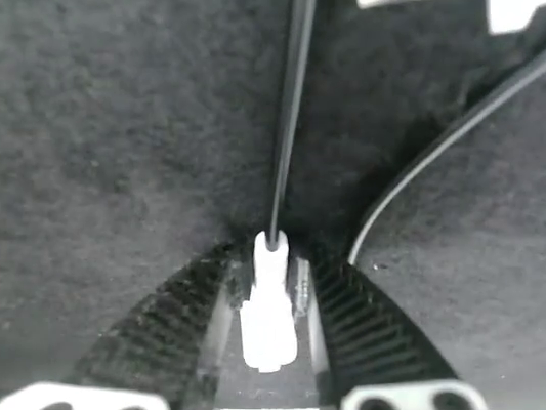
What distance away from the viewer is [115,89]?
0.08 metres

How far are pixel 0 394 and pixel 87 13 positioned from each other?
232 mm

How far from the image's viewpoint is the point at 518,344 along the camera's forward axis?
18.7 centimetres

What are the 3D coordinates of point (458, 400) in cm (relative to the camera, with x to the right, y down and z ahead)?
(3.1, 3.3, 7.8)

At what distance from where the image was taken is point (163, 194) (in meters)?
0.10

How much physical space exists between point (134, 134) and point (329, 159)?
37 millimetres

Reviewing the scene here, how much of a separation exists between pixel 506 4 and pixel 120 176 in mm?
74

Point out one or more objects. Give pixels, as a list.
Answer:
- black cord (292, 92)

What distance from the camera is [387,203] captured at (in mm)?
105

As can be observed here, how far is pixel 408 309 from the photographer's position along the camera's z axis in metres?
0.15

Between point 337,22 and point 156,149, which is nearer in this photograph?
point 337,22

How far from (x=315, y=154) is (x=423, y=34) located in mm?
31

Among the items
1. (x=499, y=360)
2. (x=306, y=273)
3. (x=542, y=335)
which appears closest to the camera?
(x=306, y=273)

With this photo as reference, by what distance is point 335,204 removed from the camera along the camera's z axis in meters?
0.10

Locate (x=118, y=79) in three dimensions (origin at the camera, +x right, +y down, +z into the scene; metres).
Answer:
(-0.025, -0.020, 0.075)

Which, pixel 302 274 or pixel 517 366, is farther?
pixel 517 366

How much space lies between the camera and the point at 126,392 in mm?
80

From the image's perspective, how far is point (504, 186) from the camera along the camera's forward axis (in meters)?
0.10
